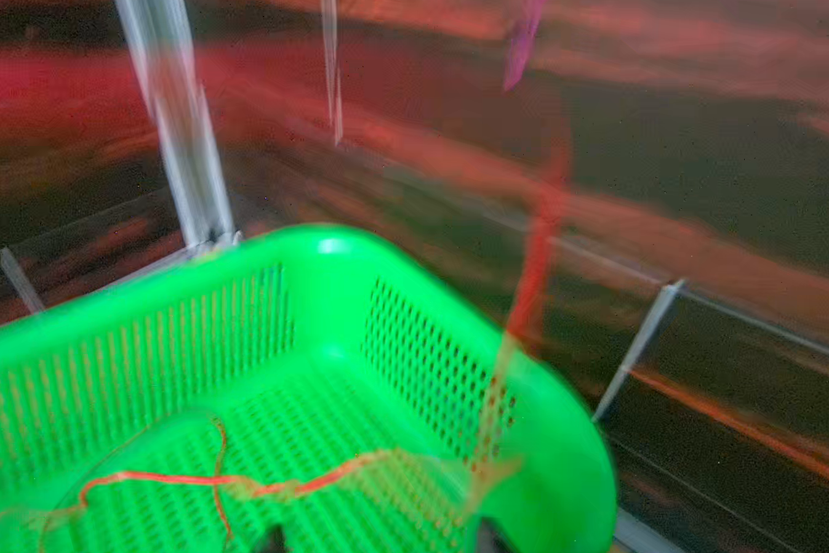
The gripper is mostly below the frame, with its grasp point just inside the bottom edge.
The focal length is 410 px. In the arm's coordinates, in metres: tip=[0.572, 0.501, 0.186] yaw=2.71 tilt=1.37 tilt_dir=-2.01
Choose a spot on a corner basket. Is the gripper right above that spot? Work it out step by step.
Corner basket: pixel (328, 244)
Going straight down, the gripper lands: below the picture
Error right in the picture ≈ -0.032 m
Error up in the picture ≈ 0.227 m
Picture right, in the arm's axes = (cos(yaw), sin(yaw)) = (cos(2.71), sin(2.71)) = (-0.908, 0.418)
Picture up, in the arm's axes = (-sin(yaw), cos(yaw)) = (-0.418, -0.908)
Move = error right × picture right + error up × picture up = -0.032 × (-0.908, 0.418) + 0.227 × (-0.418, -0.908) = (-0.066, -0.219) m
Target = tip + move = (0.572, 0.501) + (-0.066, -0.219) = (0.506, 0.282) m
Distance to move = √((-0.066)² + (-0.219)²) = 0.229 m
Lined up (within 0.02 m)? 0.229 ≥ 0.02, so no
